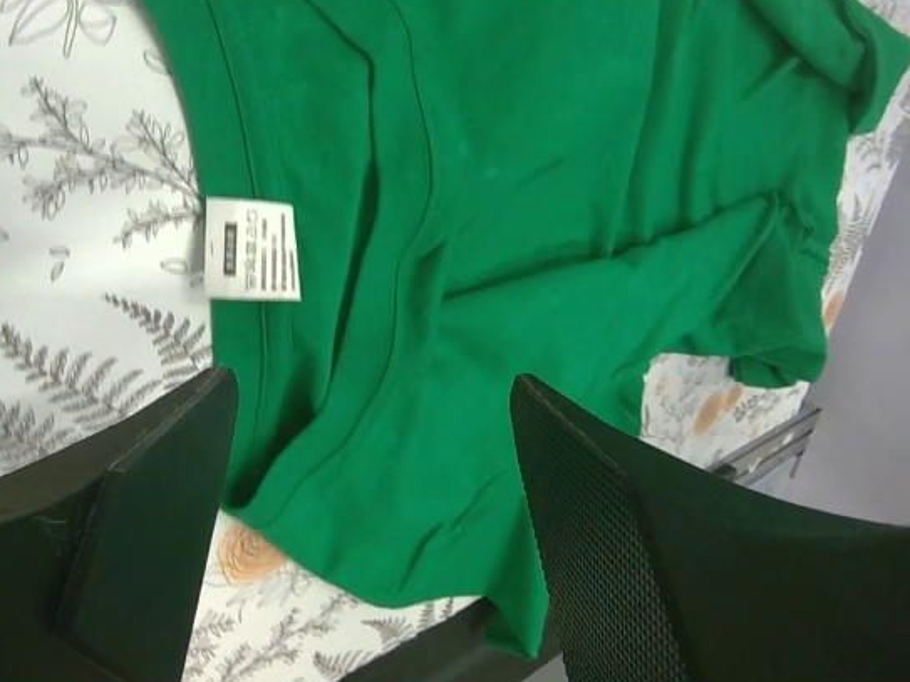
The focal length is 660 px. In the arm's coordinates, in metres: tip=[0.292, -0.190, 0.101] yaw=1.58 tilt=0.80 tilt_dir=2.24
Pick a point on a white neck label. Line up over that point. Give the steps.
White neck label: at (255, 250)
Where the gripper would land: (220, 288)
Gap right in the image ≈ 0.012 m
Gap up in the image ≈ 0.010 m
Image right, in the arm's axes = (cos(yaw), sin(yaw)) = (cos(1.58), sin(1.58)) = (-0.009, 1.000)
Image up, in the arm's axes = (-sin(yaw), cos(yaw)) = (-1.000, -0.009)
Move = gap right · image right + gap up · image up = 0.012 · (-0.009, 1.000) + 0.010 · (-1.000, -0.009) = (-0.010, 0.012) m
Target = tip + move = (0.292, -0.190) + (-0.010, 0.012) = (0.282, -0.178) m
Distance to move = √((-0.010)² + 0.012²) = 0.016 m
Lined up before the move (within 0.02 m)? 0.016 < 0.02, so yes
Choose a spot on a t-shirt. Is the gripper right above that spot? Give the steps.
T-shirt: at (555, 119)
Where the gripper would land: (220, 288)
Gap right in the image ≈ 0.132 m
Gap up in the image ≈ 0.041 m
Image right, in the arm's axes = (cos(yaw), sin(yaw)) = (cos(1.58), sin(1.58)) = (-0.009, 1.000)
Image up, in the arm's axes = (-sin(yaw), cos(yaw)) = (-1.000, -0.009)
Move = gap right · image right + gap up · image up = 0.132 · (-0.009, 1.000) + 0.041 · (-1.000, -0.009) = (-0.042, 0.132) m
Target = tip + move = (0.292, -0.190) + (-0.042, 0.132) = (0.250, -0.058) m
Distance to move = √((-0.042)² + 0.132²) = 0.139 m
Lined up (within 0.02 m)? 0.139 ≥ 0.02, so no
